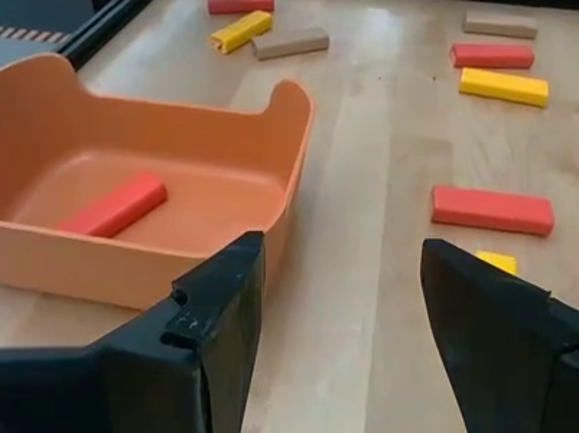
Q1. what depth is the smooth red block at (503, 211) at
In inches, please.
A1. 11.9 in

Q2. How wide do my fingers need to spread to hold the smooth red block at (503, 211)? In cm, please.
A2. 2.5 cm

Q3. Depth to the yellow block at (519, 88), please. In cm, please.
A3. 40.5 cm

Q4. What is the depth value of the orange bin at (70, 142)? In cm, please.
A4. 34.0 cm

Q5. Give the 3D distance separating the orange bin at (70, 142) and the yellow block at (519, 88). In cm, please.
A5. 36.6 cm

